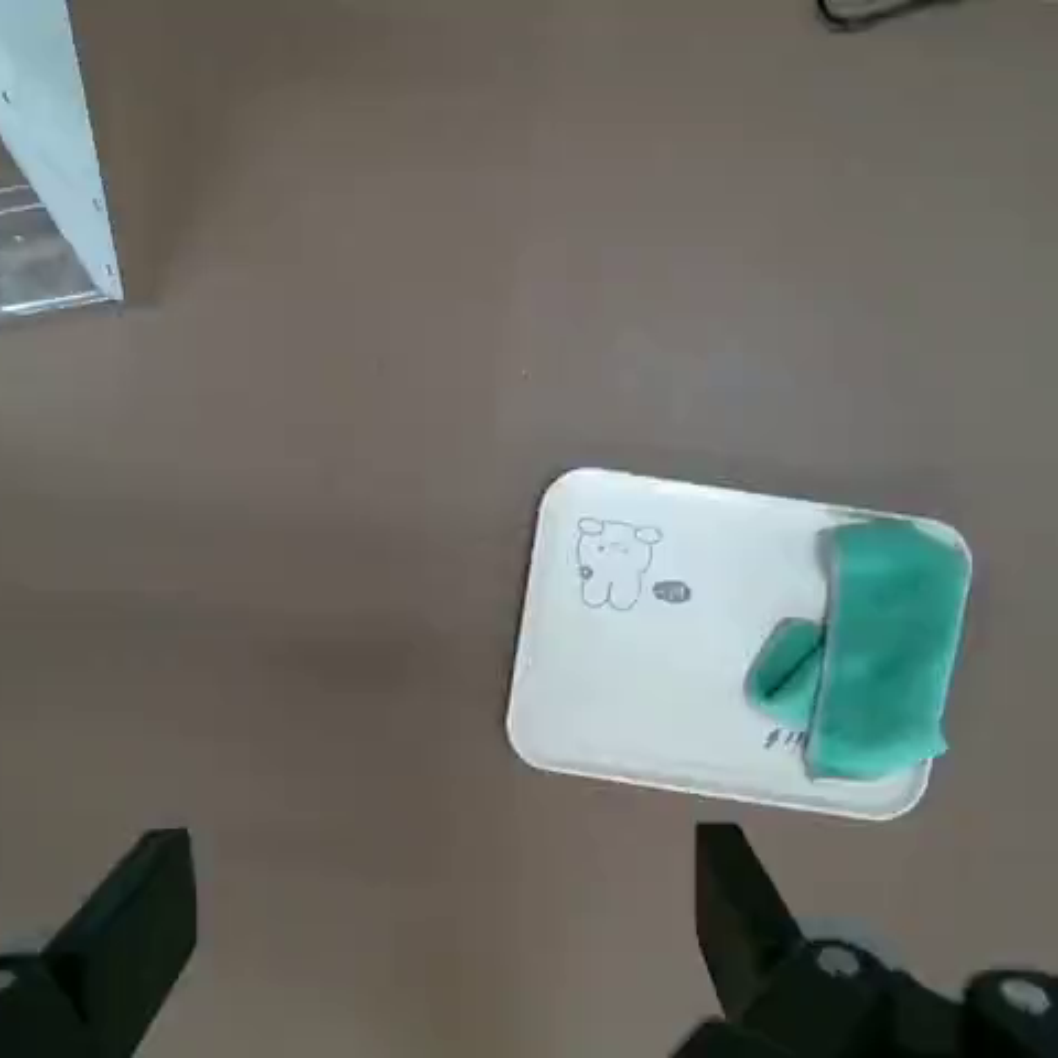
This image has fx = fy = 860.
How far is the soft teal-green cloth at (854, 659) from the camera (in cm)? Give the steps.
Real span ≈ 18.2 cm
Edge pixels: (837, 778), (874, 520)
Apparent span = √((874 − 837)² + (778 − 520)²) = 261 px
Distance = focal length × real span / apparent span = 860 × 18.2 / 261 = 60.0 cm
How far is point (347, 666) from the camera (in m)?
0.624
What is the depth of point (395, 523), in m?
0.614
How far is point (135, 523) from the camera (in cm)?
62.0
